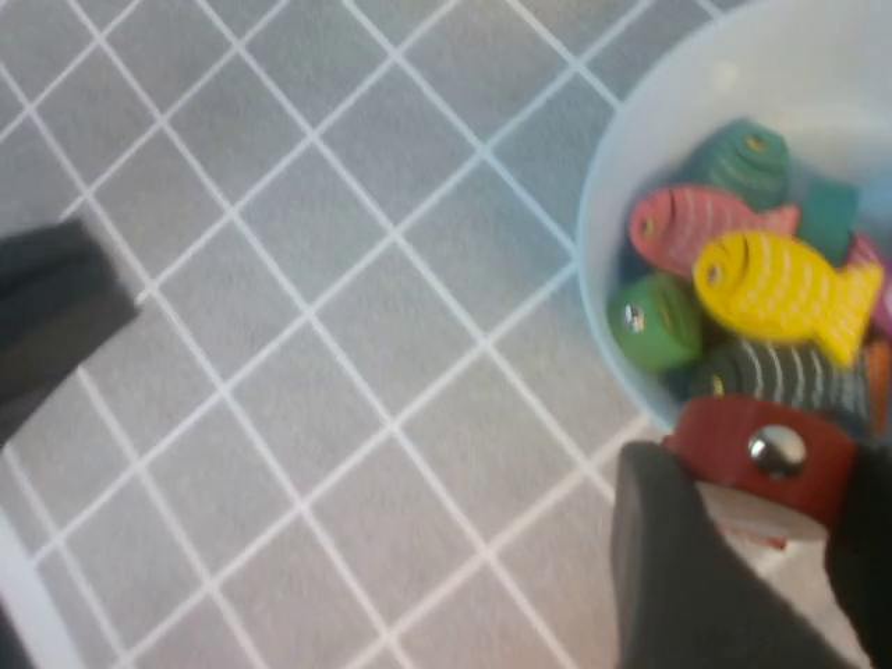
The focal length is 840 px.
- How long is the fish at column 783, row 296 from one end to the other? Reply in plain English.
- Along its longest axis, the fish at column 783, row 296 measures 4.2 cm.
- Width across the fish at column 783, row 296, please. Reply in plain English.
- For the fish at column 783, row 296, the width is 2.5 cm.
